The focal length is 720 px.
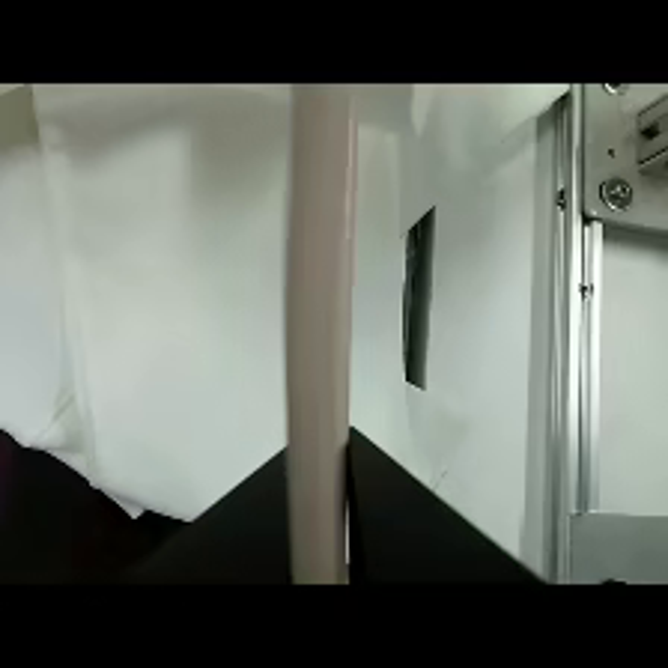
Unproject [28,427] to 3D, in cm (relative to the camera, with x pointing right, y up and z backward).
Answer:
(-11.6, -3.4, -29.4)

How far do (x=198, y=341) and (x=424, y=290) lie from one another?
0.387 feet

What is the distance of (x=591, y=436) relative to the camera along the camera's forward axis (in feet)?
1.210

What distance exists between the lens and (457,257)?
1.213ft

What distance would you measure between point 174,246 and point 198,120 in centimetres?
6.4

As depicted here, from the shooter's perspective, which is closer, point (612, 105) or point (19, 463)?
point (19, 463)

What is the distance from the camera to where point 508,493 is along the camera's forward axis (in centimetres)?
35.7

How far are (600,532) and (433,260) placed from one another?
0.158 meters

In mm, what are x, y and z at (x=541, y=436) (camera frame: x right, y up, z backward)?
(118, -47, -368)

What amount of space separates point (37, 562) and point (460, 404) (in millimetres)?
205

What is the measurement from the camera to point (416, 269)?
14.24 inches

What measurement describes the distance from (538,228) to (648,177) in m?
0.067

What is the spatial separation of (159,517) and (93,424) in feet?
0.157

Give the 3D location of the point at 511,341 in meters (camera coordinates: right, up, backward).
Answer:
(0.103, 0.002, -0.372)

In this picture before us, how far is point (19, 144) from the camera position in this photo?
1.030 feet

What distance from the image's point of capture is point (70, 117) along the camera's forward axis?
1.060 feet

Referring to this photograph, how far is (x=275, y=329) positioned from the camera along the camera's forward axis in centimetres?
33.2

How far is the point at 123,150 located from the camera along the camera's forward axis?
32.7cm

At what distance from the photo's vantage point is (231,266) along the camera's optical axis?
0.332 metres
